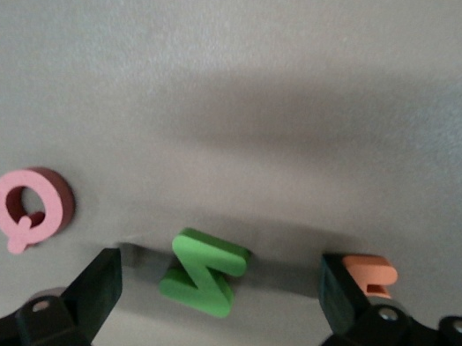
Looking at the image, does the pink Q-shaped letter near column 26, row 231 sit to the right of the end effector? True or false?
false
Would you say the small green foam letter near column 198, row 284 is less than 0.5 inches from the gripper's fingertips? True or false?
false
